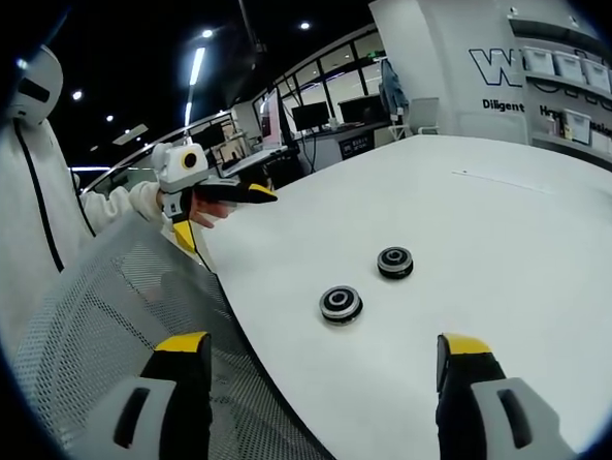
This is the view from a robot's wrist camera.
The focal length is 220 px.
In camera coordinates, the spot at pixel (456, 172) has a depth of 0.454 m.
The spot at pixel (417, 165) is at a depth of 0.561 m.
For the spot at pixel (400, 266) versus the spot at pixel (362, 127), the deeper object is the spot at pixel (362, 127).
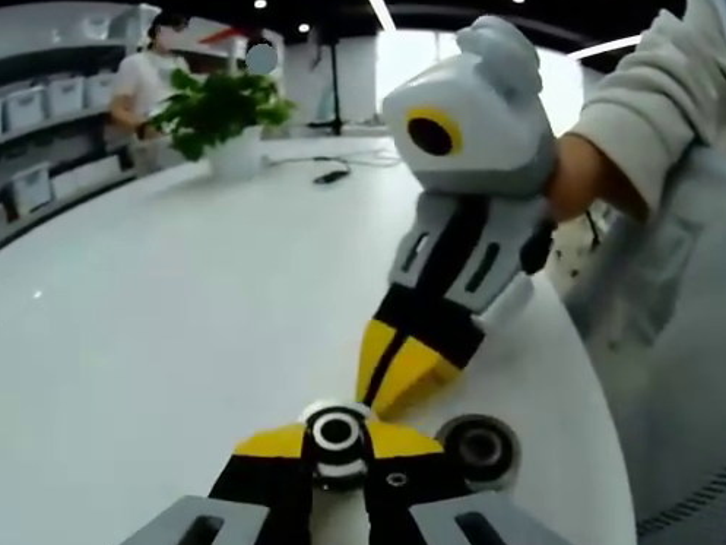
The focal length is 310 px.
In camera coordinates, the spot at pixel (288, 269) has a depth of 0.283 m.
The spot at pixel (314, 360) is at a depth of 0.183 m.
For the spot at pixel (587, 392) versus the spot at pixel (108, 136), the deeper object is the spot at pixel (108, 136).
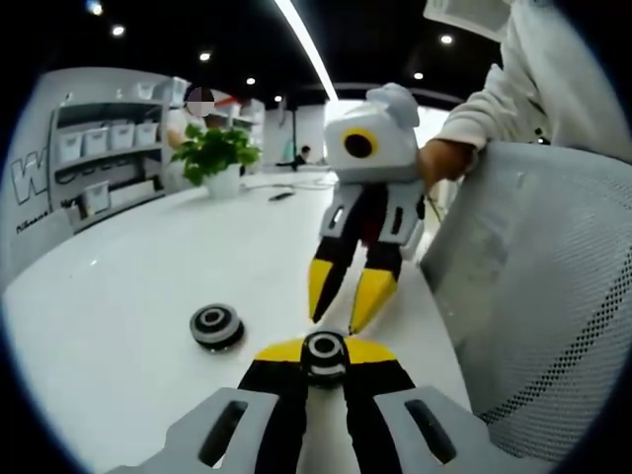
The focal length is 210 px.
In camera coordinates, the spot at pixel (413, 83) has a depth of 3.164 m.
The spot at pixel (330, 396) is at a depth of 0.103 m.
For the spot at pixel (216, 339) versus the spot at pixel (381, 149), the deeper object is the spot at pixel (381, 149).
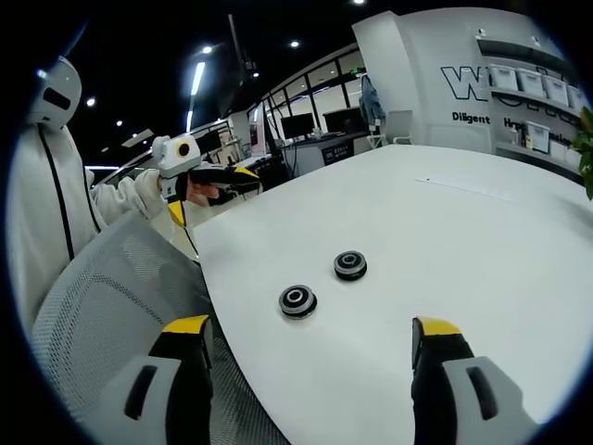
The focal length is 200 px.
In camera coordinates, the spot at pixel (439, 162) has a depth of 0.593 m.
The spot at pixel (207, 239) is at a depth of 0.476 m.
For the spot at pixel (273, 105) versus the spot at pixel (300, 87), the deeper object is the spot at pixel (273, 105).
